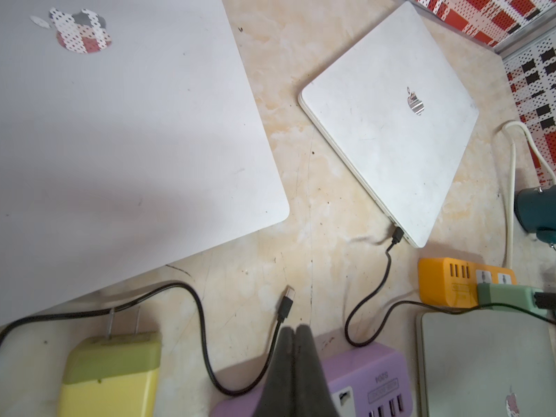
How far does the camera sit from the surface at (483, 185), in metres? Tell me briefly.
Measured from the camera, the surface at (483, 185) is 0.369 metres away.

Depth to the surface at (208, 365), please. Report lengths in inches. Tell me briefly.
The surface at (208, 365) appears at a camera distance of 6.5 inches.

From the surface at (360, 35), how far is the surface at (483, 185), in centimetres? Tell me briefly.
The distance separating the surface at (360, 35) and the surface at (483, 185) is roughly 30.1 centimetres.

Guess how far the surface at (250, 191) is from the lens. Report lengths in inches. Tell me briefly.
Looking through the camera, the surface at (250, 191) is about 7.3 inches away.

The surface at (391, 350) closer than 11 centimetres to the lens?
No.

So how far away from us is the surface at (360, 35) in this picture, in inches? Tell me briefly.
Relative to the camera, the surface at (360, 35) sits at a depth of 12.0 inches.

